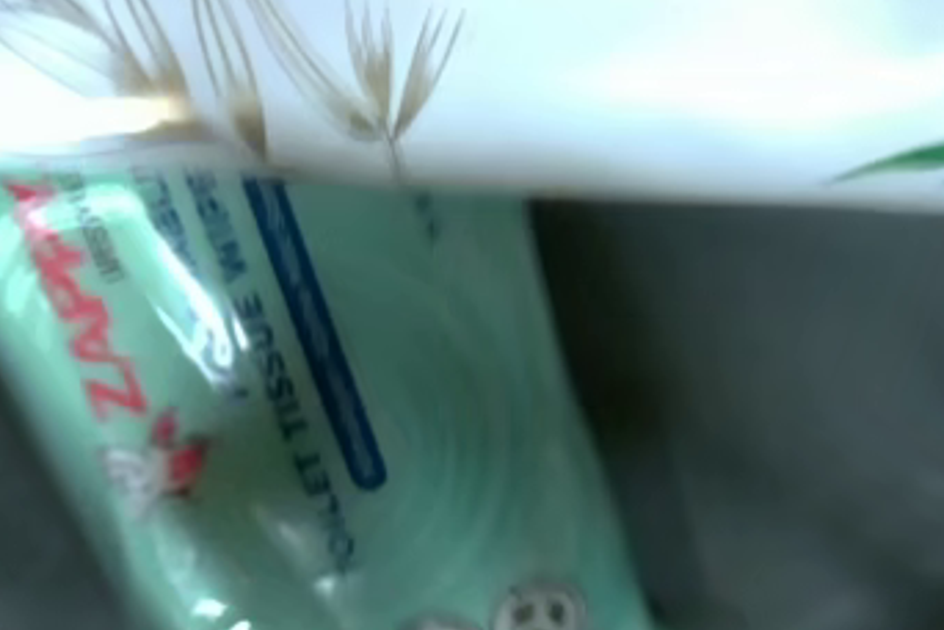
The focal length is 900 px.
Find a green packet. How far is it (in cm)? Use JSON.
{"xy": [271, 344], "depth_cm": 11.8}
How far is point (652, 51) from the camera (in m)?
0.094
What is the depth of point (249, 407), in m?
0.121
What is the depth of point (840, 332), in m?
0.143
